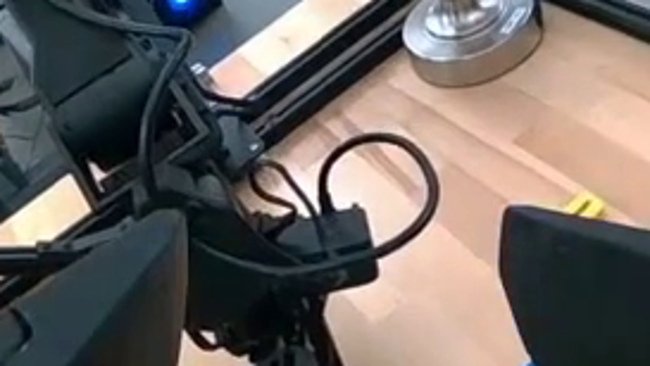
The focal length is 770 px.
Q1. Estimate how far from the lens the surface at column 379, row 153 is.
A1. 71.3 cm

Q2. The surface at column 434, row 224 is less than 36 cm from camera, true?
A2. No

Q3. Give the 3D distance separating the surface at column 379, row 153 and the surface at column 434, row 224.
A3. 10.7 cm

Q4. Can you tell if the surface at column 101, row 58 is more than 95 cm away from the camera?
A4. No

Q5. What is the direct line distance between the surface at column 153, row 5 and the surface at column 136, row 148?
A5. 239.8 cm

